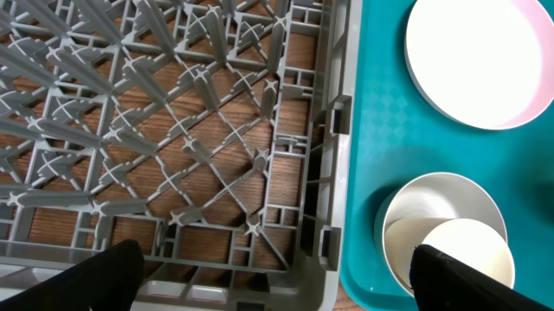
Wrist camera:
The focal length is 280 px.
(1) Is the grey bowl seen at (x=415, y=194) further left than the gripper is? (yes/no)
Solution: No.
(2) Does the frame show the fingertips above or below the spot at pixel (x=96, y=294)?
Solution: Above.
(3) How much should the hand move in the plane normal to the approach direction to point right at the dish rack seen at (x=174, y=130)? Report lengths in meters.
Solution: Left: 0.099 m; down: 0.024 m.
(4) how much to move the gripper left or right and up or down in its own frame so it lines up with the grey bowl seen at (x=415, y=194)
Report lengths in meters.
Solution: Right: 0.143 m; down: 0.092 m.
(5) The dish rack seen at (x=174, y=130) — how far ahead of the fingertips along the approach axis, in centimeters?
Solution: 18.2 cm.
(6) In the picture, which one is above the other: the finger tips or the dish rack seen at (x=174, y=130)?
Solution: The dish rack seen at (x=174, y=130).
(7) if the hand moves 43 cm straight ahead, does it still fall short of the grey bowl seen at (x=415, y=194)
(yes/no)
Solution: No.
